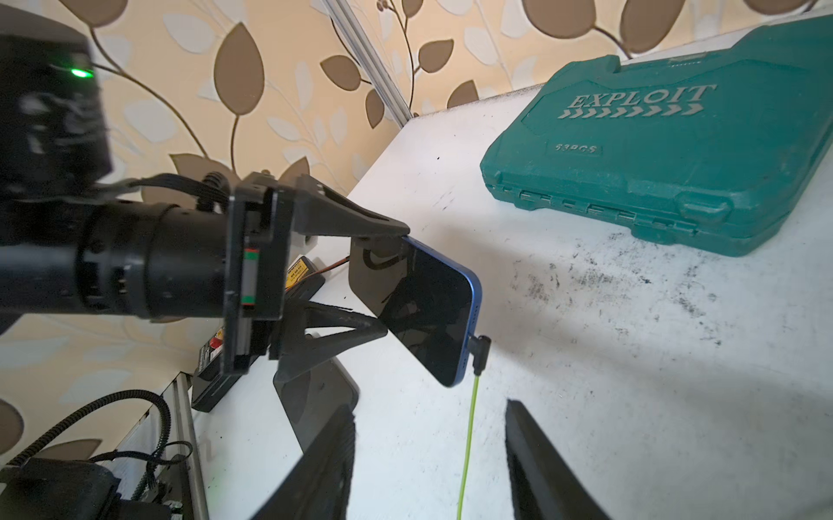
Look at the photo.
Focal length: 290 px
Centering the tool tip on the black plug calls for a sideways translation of 3.1 cm to the right.
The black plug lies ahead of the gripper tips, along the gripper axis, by 6.4 cm.
